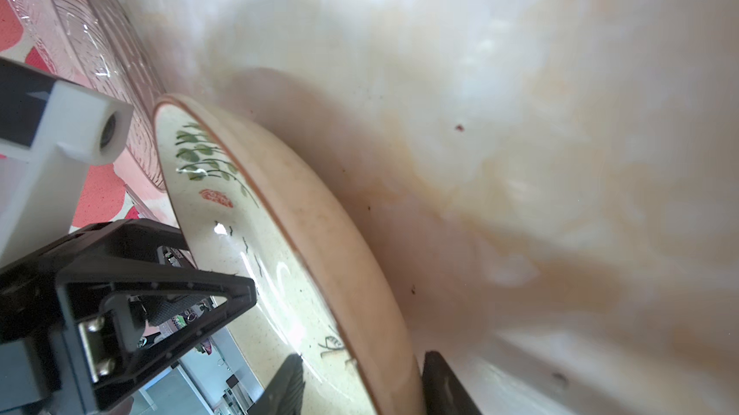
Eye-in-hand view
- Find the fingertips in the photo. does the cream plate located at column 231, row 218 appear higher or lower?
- The cream plate located at column 231, row 218 is higher in the photo.
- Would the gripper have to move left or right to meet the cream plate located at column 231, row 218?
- Left, no doubt.
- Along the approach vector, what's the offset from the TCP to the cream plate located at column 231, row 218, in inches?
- 3 inches in the pointing direction.
